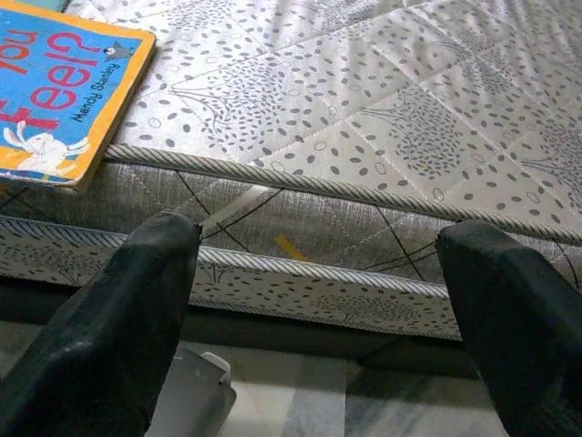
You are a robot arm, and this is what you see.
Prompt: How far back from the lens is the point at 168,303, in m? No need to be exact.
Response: 0.07 m

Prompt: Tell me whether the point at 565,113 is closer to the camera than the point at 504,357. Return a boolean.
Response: false

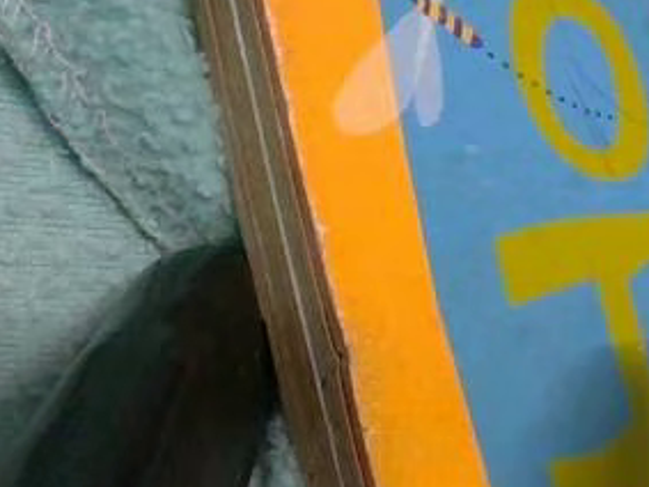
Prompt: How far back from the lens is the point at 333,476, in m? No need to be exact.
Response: 0.09 m

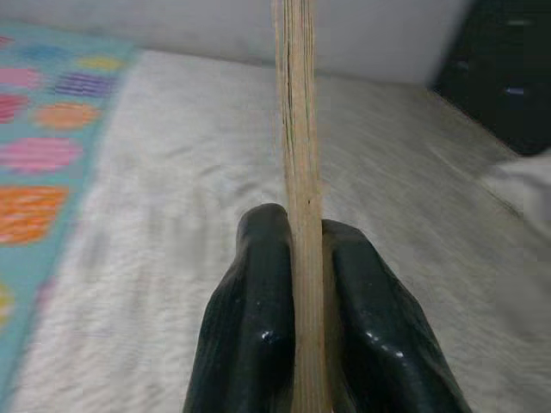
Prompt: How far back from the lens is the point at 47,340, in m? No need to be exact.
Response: 0.39 m

